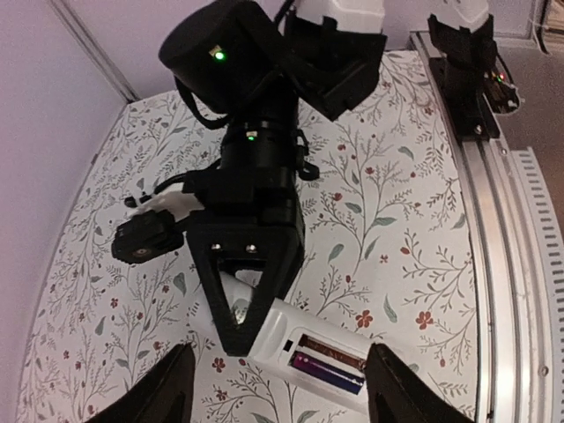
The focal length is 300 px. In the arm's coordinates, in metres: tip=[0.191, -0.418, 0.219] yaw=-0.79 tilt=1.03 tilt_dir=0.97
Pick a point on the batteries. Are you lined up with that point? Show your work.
Batteries: pixel (327, 371)
Going straight down, the gripper lands at: (319, 368)
Gap right in the picture ≈ 0.005 m
Gap up in the picture ≈ -0.002 m
Picture right, in the arm's axes = (cos(yaw), sin(yaw)) = (cos(-0.79), sin(-0.79)) = (0.704, -0.710)
Picture up, in the arm's axes = (-sin(yaw), cos(yaw)) = (0.710, 0.704)
Move = gap right × picture right + gap up × picture up = 0.005 × (0.704, -0.710) + (-0.002) × (0.710, 0.704) = (0.002, -0.005) m
Target = tip + move = (0.191, -0.418) + (0.002, -0.005) = (0.193, -0.423) m
Length of the move = √(0.002² + (-0.005)²) = 0.005 m
Lined up (within 0.02 m)? 0.005 < 0.02, so yes
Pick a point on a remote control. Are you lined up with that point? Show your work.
Remote control: pixel (284, 337)
Going straight down, the gripper lands at: (319, 368)
Gap right in the picture ≈ -0.019 m
Gap up in the picture ≈ 0.019 m
Picture right, in the arm's axes = (cos(yaw), sin(yaw)) = (cos(-0.79), sin(-0.79)) = (0.704, -0.710)
Picture up, in the arm's axes = (-sin(yaw), cos(yaw)) = (0.710, 0.704)
Move = gap right × picture right + gap up × picture up = -0.019 × (0.704, -0.710) + 0.019 × (0.710, 0.704) = (0.000, 0.027) m
Target = tip + move = (0.191, -0.418) + (0.000, 0.027) = (0.191, -0.391) m
Length of the move = √(0.000² + 0.027²) = 0.027 m
Lined up (within 0.02 m)? 0.027 ≥ 0.02, so no
